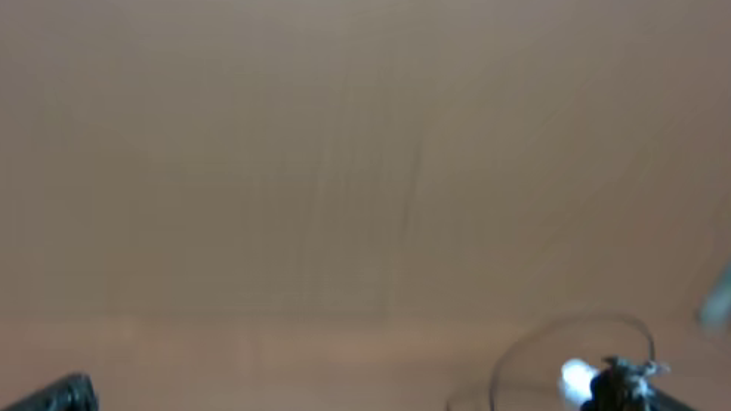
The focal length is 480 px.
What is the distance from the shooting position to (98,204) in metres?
0.57

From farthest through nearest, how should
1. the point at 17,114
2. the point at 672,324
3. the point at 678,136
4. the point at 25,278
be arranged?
the point at 672,324
the point at 678,136
the point at 25,278
the point at 17,114

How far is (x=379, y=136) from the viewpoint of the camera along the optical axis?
65.0 cm

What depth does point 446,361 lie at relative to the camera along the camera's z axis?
0.71 meters

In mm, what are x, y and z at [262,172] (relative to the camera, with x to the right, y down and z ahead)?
(-135, -43, 621)

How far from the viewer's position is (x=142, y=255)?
612 millimetres

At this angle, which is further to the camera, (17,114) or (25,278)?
(25,278)

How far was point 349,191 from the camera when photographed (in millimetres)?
668

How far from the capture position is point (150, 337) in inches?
24.63

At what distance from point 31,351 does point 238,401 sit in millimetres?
270

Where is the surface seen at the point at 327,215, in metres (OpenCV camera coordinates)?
(-0.054, 0.014, 0.672)

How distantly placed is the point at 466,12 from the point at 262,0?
0.25 meters

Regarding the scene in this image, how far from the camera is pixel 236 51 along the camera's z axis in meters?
0.56

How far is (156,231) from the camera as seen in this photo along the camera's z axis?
0.61 meters

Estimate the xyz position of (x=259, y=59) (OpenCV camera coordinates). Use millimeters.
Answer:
(-126, -172, 569)

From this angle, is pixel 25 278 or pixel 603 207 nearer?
pixel 25 278

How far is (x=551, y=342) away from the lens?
0.82 meters

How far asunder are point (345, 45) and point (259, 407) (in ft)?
1.47

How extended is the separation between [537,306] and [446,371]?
10.21 inches

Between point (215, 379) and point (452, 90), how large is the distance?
484 mm

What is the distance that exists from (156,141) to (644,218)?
78.6 centimetres

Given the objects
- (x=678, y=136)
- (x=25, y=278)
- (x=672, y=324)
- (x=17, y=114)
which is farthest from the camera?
(x=672, y=324)

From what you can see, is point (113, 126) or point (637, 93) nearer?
point (113, 126)
